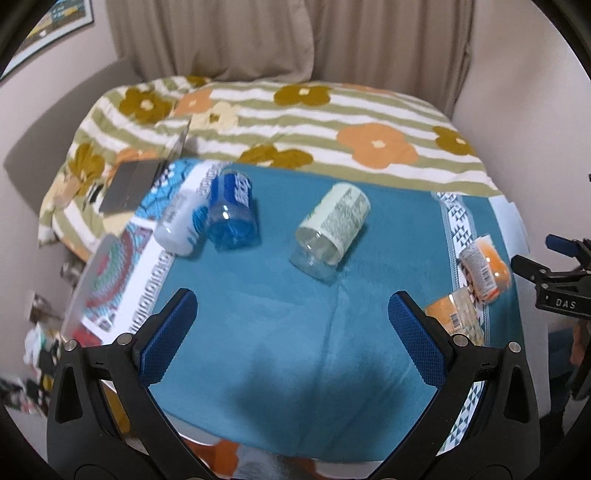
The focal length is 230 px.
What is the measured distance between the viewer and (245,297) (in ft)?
0.86

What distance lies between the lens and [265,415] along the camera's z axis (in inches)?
7.00

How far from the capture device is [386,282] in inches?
10.46

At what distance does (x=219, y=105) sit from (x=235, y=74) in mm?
452

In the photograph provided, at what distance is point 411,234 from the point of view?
1.002ft

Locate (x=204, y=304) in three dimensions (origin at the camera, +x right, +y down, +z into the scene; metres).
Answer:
(-0.111, 0.096, 0.256)

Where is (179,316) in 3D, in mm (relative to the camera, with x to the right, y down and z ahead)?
(-50, 40, 86)

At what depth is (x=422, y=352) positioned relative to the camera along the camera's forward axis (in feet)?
0.23

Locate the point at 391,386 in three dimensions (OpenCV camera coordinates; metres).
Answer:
(0.109, 0.178, 0.191)

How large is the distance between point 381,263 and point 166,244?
288 millimetres

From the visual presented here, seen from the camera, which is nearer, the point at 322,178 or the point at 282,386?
the point at 282,386

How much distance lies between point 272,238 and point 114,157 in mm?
915

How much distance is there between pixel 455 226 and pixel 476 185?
436 mm

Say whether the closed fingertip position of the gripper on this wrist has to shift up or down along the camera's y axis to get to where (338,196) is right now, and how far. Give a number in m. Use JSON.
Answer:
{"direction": "up", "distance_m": 0.070}

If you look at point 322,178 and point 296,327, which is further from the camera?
point 322,178

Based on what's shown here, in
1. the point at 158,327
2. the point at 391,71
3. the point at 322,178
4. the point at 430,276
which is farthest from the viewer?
the point at 391,71

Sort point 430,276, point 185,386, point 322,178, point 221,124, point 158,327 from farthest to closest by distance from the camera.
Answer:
point 221,124 > point 322,178 > point 430,276 > point 185,386 > point 158,327

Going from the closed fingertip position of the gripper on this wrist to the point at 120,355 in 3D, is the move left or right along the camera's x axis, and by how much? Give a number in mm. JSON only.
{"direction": "left", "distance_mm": 59}

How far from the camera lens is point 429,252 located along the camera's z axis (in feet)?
0.94

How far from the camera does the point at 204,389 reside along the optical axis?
0.19 meters

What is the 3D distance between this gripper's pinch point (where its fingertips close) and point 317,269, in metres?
0.15

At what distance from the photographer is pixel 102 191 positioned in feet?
2.14

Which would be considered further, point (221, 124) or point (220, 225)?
point (221, 124)

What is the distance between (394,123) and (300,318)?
882 mm

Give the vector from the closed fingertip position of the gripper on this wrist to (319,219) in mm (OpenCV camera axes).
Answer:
(28, -43, 118)

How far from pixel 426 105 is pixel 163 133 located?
4.480ft

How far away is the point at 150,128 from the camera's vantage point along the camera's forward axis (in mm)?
860
